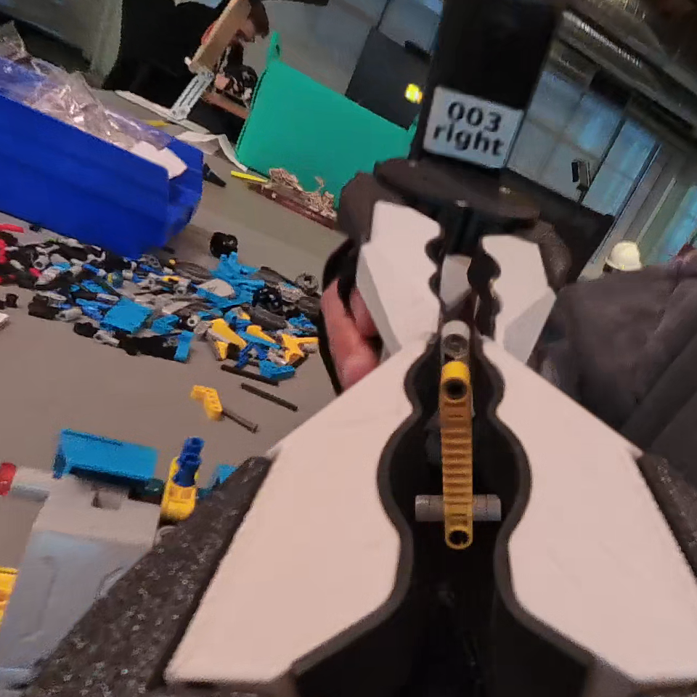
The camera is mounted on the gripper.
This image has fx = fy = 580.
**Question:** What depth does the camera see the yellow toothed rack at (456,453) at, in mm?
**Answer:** 142

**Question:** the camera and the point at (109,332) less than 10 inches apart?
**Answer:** No.

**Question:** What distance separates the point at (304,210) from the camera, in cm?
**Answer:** 134.6

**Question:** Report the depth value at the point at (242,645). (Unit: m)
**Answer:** 0.067

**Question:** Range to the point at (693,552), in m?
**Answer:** 0.068

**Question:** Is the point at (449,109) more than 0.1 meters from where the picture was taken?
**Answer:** Yes.

